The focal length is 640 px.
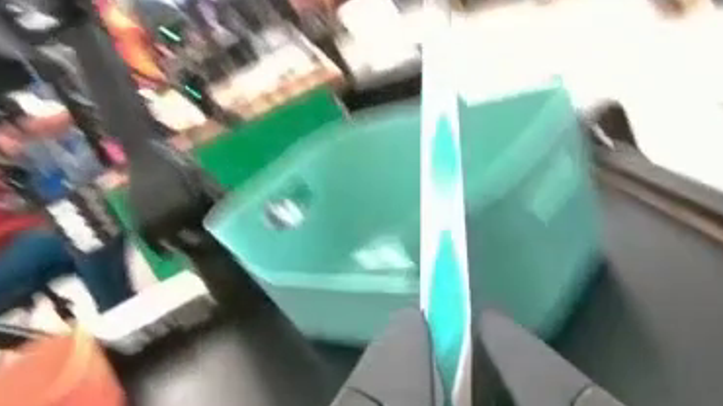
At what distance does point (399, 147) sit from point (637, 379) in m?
0.317

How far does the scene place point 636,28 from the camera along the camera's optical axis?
11.341 ft

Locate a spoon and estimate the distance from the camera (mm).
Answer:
(446,278), 105 mm

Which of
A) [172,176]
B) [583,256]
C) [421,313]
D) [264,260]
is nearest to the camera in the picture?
[421,313]

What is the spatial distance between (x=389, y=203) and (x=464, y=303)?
1.668 ft

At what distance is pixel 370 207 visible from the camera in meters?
0.612

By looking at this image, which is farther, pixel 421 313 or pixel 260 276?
pixel 260 276

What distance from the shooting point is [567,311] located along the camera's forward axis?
16.03 inches

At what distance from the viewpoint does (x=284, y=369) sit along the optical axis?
1.703 ft

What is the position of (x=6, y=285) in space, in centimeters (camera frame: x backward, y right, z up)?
(-214.3, -118.6, -28.1)

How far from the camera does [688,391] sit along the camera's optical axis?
30.7 centimetres

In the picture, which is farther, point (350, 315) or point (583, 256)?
point (350, 315)

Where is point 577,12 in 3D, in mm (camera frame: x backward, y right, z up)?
(-3725, 1279, 1121)

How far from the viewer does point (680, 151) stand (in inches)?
86.19

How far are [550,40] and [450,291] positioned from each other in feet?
12.657

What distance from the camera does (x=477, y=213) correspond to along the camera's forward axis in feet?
1.109

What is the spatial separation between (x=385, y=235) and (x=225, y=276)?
0.169 m

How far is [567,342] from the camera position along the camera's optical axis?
0.384 m
